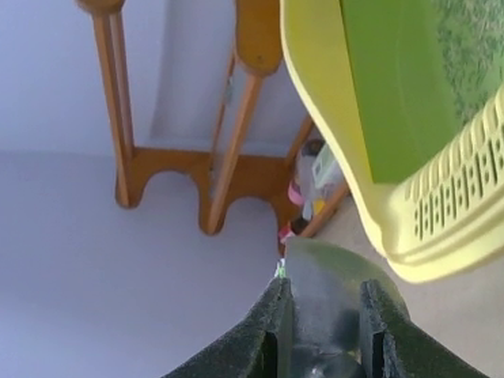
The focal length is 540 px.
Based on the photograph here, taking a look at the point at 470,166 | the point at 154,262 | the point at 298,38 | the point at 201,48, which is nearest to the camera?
the point at 470,166

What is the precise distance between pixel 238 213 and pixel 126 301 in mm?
244

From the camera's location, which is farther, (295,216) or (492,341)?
(295,216)

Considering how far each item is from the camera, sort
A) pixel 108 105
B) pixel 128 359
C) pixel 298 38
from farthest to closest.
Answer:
pixel 128 359
pixel 108 105
pixel 298 38

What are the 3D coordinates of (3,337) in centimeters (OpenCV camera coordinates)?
(-37.3, 22.6, 84.7)

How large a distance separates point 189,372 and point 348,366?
0.127 feet

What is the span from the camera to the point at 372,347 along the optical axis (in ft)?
0.337

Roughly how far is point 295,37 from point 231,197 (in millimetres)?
520

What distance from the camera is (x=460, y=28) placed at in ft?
1.425

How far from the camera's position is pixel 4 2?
682 mm

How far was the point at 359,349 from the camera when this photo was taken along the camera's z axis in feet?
0.429

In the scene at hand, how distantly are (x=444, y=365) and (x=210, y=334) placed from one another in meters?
0.846

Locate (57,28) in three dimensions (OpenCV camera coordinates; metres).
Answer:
(-0.238, -0.198, 0.720)

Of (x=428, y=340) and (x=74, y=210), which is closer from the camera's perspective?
(x=428, y=340)

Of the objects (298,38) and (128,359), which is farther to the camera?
(128,359)

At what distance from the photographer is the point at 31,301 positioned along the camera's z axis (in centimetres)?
87.5

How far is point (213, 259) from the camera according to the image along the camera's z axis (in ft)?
3.099

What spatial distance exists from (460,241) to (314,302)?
164 mm

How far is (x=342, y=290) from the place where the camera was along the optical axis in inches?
5.77

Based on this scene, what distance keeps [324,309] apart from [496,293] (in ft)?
0.957

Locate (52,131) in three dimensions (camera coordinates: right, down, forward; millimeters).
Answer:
(-319, -91, 927)

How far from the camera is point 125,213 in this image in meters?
0.953

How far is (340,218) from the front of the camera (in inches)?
29.09
